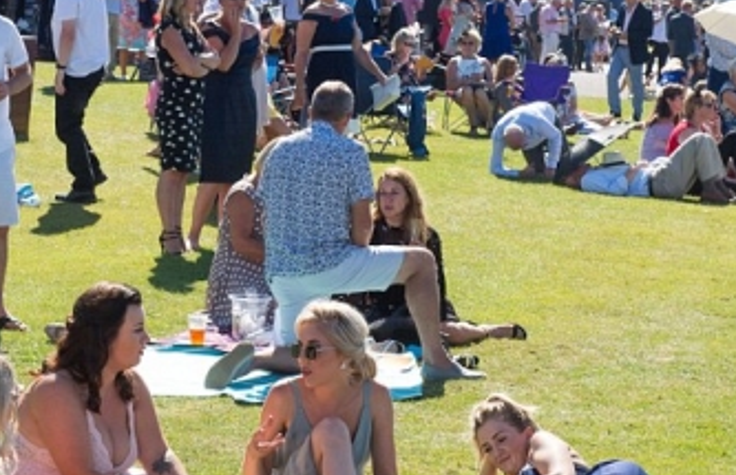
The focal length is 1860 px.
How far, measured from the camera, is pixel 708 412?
906cm

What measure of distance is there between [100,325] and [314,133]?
3.38 m

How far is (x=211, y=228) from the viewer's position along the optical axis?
13493 millimetres

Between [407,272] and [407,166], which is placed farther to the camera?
[407,166]

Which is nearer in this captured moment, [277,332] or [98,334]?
[98,334]

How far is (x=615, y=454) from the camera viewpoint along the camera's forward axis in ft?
26.8

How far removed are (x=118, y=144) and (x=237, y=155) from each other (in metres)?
5.84

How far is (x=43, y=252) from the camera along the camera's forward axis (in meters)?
12.2

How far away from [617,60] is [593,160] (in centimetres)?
952

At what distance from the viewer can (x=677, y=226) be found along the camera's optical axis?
1543 centimetres

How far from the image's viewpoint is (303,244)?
30.4 feet

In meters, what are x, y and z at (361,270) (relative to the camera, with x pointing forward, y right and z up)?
(9.25, -0.03, -0.16)

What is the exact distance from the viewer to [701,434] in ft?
28.2

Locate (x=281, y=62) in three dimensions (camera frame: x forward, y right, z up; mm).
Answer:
(20518, -948, 1918)

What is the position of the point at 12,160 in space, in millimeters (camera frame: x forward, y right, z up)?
(9849, -1897, 416)

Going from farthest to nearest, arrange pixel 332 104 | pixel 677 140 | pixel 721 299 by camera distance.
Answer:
pixel 677 140
pixel 721 299
pixel 332 104

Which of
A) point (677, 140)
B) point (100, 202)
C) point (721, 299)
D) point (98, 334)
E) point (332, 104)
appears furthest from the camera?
point (677, 140)

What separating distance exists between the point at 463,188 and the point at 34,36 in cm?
1032

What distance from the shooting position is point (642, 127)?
915 inches

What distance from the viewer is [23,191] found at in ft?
46.5

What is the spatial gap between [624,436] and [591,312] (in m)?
3.01

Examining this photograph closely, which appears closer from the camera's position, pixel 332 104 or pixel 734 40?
pixel 332 104

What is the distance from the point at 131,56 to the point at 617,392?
1703cm
